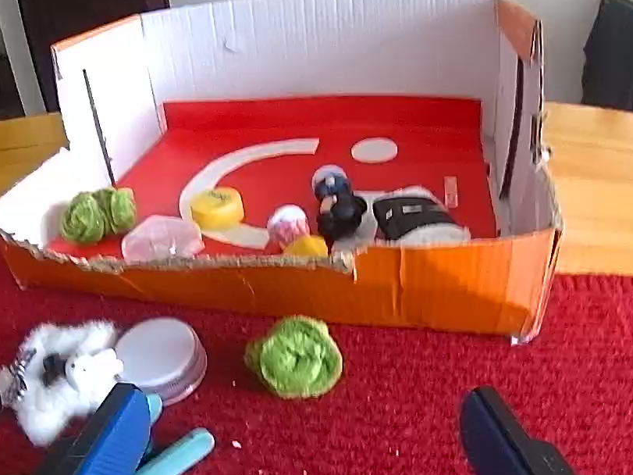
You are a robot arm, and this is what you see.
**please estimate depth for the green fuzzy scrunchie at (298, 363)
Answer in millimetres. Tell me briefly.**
Estimated at 160 mm.

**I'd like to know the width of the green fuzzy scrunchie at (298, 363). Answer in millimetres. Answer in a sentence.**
It measures about 27 mm.

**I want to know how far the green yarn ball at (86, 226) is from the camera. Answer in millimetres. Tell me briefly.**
Estimated at 247 mm.

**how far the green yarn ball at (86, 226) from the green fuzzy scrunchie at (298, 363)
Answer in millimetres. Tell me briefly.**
Just about 156 mm.

